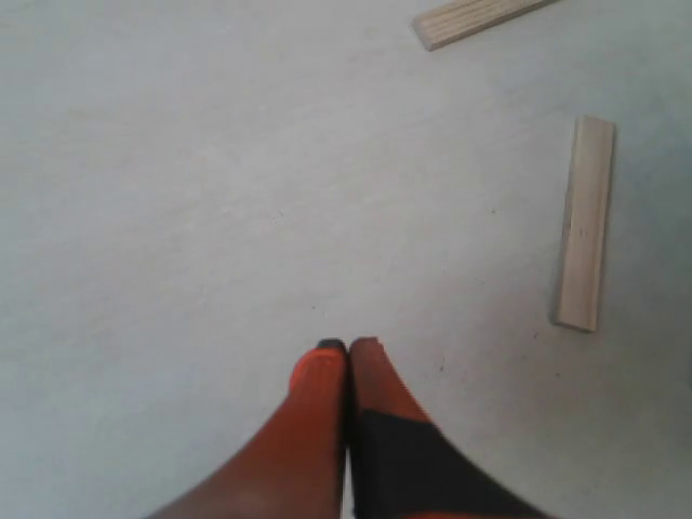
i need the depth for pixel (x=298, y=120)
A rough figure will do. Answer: 0.25 meters.
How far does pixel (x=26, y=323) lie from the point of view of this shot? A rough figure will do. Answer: 0.21 meters.
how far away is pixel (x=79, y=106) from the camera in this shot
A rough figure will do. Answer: 0.24 meters.
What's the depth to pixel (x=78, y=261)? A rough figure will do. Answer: 0.22 meters.
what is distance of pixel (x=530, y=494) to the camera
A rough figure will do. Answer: 0.21 meters.
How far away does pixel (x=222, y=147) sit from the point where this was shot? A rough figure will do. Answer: 0.24 meters.
